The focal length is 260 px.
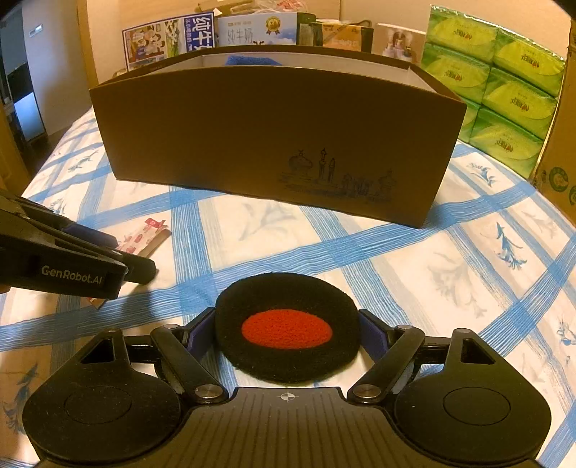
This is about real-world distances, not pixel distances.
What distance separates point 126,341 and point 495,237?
303 millimetres

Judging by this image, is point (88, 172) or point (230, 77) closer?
point (230, 77)

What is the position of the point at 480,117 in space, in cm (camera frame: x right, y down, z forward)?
(33.5, -22.8, 33.8)

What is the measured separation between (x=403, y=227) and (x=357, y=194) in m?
0.051

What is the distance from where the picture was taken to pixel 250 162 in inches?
8.47

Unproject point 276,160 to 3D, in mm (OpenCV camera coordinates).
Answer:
(-10, -71, 208)

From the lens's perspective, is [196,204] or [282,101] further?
[196,204]

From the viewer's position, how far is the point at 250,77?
160 mm

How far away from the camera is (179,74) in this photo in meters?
0.165

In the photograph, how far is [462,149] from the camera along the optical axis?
347 mm

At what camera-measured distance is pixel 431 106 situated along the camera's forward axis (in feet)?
0.470

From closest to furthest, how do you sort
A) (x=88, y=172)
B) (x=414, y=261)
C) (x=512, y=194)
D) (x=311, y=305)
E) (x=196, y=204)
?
1. (x=311, y=305)
2. (x=414, y=261)
3. (x=196, y=204)
4. (x=512, y=194)
5. (x=88, y=172)

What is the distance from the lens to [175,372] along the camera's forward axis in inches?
2.58

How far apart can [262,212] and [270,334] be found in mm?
125

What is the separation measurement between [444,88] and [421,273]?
0.164 metres

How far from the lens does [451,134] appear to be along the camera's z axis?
15.2cm

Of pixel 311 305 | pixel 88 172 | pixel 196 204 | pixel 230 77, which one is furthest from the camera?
pixel 88 172

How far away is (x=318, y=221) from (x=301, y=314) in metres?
0.102

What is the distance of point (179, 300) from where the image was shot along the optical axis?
166mm

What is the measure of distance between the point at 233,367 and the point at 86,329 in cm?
11.8

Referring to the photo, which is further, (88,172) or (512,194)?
(88,172)

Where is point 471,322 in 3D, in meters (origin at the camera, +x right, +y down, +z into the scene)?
(0.130, 0.052, 0.153)

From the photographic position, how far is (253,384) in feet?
0.382
